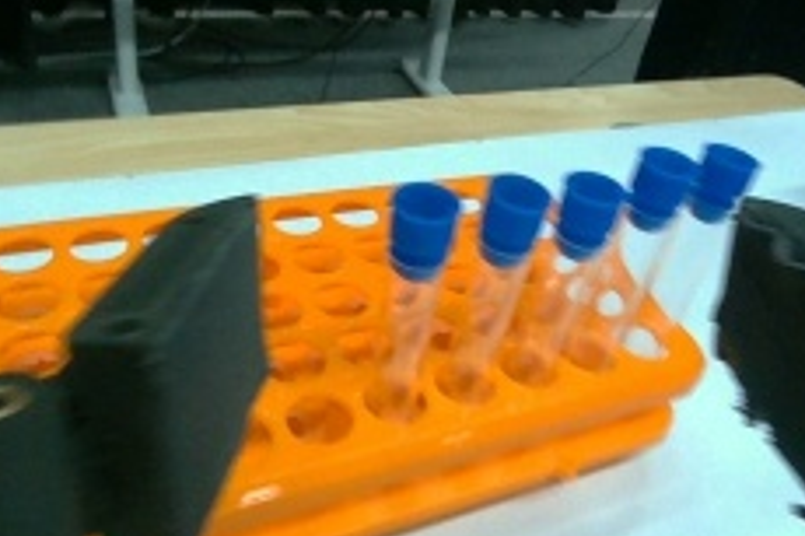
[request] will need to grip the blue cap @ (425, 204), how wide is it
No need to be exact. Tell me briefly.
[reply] 14 millimetres or so.
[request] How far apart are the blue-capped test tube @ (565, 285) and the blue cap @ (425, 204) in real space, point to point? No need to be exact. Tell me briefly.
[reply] About 50 millimetres apart.
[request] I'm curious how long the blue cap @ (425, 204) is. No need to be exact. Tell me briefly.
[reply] Probably 22 millimetres.
